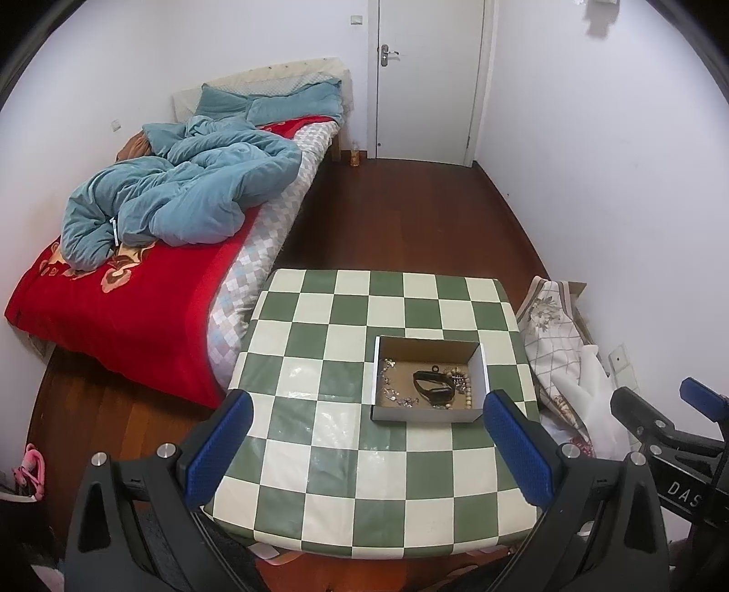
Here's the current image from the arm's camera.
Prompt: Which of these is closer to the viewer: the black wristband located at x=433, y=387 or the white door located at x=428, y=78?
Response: The black wristband

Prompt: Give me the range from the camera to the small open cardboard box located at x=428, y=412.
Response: 0.388 metres

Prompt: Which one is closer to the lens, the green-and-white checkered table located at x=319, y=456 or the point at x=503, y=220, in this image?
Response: The green-and-white checkered table located at x=319, y=456

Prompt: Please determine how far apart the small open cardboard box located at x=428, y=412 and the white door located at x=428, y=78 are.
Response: 2.295 metres

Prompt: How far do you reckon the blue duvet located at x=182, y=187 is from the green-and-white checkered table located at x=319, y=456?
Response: 0.792 metres

